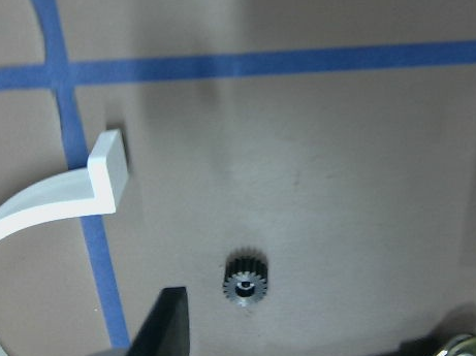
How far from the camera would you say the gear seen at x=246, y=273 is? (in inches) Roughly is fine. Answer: approx. 9 inches
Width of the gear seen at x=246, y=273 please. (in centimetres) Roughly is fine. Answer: approx. 2 centimetres
